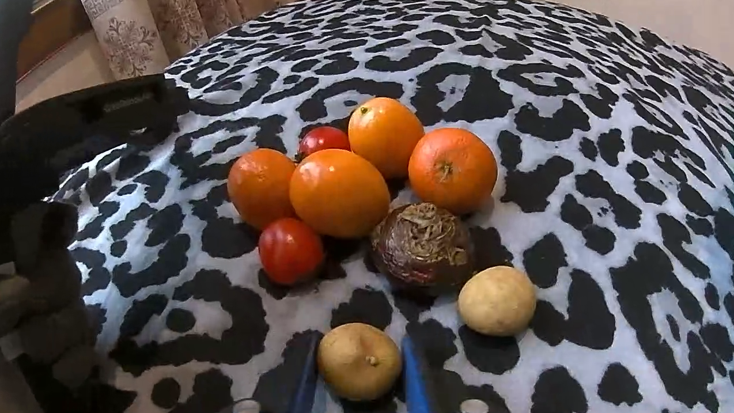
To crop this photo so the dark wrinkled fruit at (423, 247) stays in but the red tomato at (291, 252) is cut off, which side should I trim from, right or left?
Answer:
left
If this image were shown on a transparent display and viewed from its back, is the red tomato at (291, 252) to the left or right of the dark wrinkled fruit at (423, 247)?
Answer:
right
